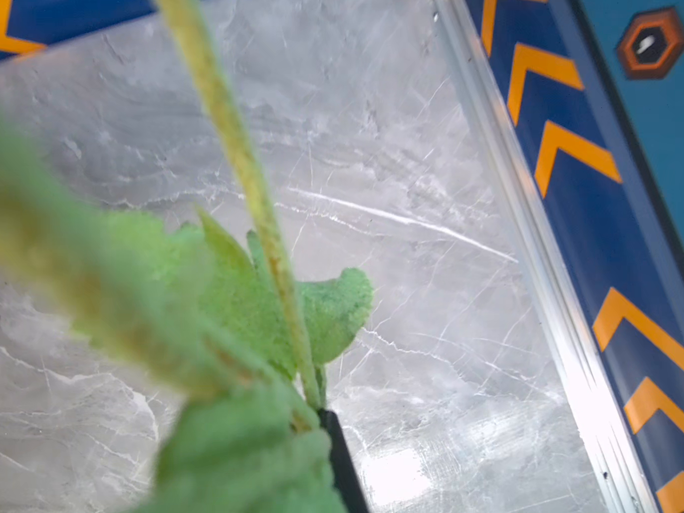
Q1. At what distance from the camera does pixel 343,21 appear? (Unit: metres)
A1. 0.34

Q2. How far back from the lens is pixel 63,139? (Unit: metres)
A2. 0.30

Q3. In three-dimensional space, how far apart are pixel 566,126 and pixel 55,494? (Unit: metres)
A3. 0.56

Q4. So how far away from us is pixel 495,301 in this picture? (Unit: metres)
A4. 0.34

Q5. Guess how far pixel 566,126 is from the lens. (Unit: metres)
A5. 0.33

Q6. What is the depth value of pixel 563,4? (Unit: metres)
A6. 0.29

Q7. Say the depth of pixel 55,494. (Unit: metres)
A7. 0.28

